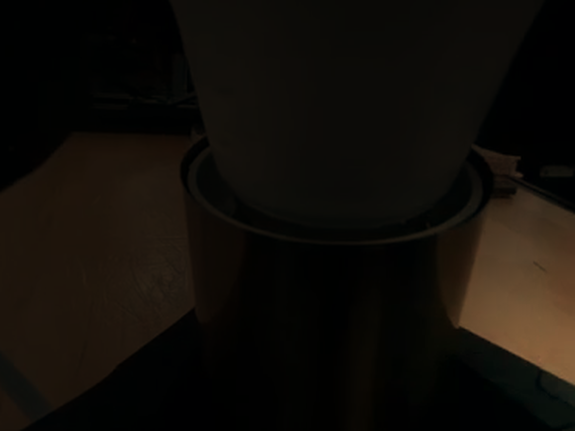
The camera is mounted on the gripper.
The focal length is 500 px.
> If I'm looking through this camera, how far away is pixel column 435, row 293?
6.5 centimeters
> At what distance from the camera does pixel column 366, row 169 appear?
5.8 centimeters
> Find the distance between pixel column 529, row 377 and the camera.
7.2 centimeters
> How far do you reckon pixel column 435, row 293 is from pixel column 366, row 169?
2.0 centimeters
